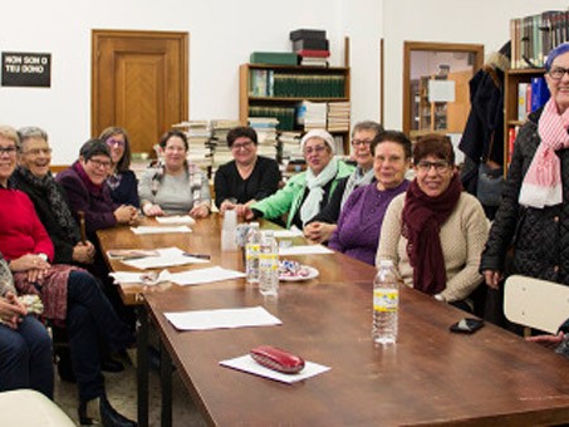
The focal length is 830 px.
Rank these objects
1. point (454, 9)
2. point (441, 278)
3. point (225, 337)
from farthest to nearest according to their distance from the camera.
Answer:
point (454, 9), point (441, 278), point (225, 337)

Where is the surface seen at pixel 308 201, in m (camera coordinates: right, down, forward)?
(0.15, -0.07, 5.13)

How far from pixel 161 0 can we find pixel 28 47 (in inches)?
50.7

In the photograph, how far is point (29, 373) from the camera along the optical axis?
327cm

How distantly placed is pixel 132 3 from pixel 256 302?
5.73 m

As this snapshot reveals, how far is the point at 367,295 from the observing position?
276 centimetres

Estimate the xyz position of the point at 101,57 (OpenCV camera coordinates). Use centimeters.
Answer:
(-170, -145, 776)

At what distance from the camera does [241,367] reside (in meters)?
1.94

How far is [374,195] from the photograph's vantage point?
4061 mm

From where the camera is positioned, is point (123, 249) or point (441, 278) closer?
point (441, 278)

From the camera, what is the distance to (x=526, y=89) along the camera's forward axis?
18.2 feet

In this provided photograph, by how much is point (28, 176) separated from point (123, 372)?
3.82 feet

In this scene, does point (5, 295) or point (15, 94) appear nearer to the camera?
point (5, 295)

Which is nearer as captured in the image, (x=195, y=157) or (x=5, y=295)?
(x=5, y=295)

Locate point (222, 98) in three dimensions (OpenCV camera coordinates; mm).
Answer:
(-595, -1114, 8039)

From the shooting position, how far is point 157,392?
4142 millimetres

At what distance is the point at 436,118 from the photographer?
10022 millimetres

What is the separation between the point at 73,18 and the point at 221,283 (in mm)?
5294

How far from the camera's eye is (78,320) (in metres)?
3.74

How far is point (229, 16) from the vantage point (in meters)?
8.01

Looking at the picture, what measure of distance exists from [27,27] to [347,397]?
6612 mm

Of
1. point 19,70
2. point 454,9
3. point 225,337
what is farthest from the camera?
point 454,9

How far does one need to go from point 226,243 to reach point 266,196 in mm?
1807
